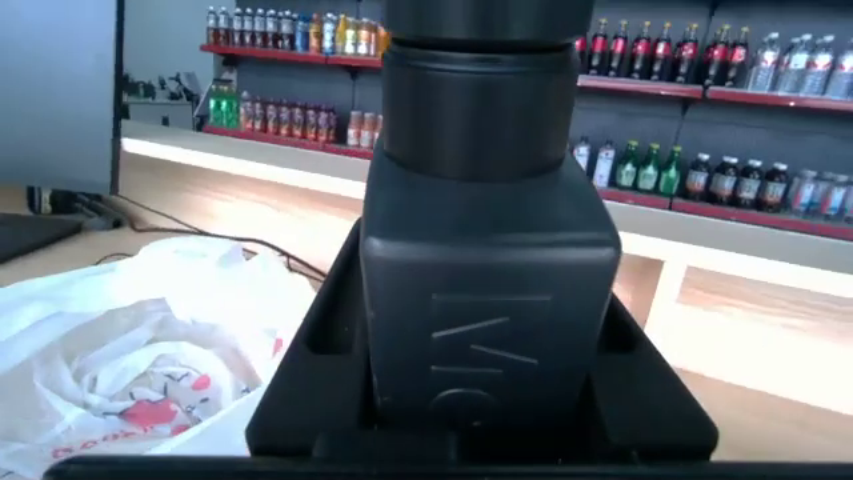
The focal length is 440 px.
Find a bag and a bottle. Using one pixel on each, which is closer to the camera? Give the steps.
Bag: pixel (143, 338), depth ≈ 38.2 cm
Bottle: pixel (661, 60), depth ≈ 165.1 cm
Compare the depths: 38.2 < 165.1
Closer to the camera: bag
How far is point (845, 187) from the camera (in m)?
1.506
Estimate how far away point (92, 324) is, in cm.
37.0
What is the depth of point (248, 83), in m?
2.356
